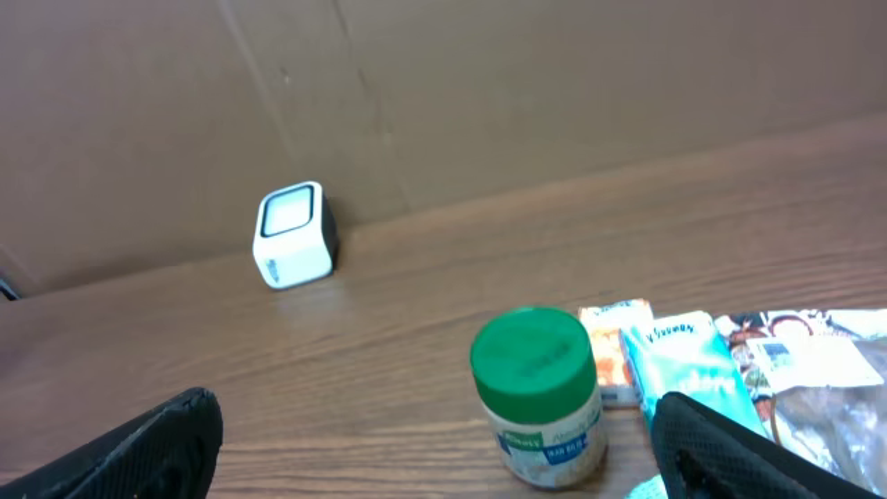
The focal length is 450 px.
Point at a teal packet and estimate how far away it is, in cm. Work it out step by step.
Location: (679, 359)
Opposite edges: (639, 400), (735, 368)
Apparent span = √((735 − 639)² + (400 − 368)²) = 101 px
Physical span ≈ 5.3 cm
Distance = focal length × physical span / apparent span = 450 × 5.3 / 101 = 23.6 cm
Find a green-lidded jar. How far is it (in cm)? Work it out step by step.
Location: (534, 369)
Opposite edges: (487, 411), (596, 384)
Apparent span = √((596 − 487)² + (411 − 384)²) = 112 px
Physical span ≈ 5.8 cm
Distance = focal length × physical span / apparent span = 450 × 5.8 / 112 = 23.3 cm
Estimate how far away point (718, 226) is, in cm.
41.8
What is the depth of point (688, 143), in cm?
55.5
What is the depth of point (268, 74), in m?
0.585
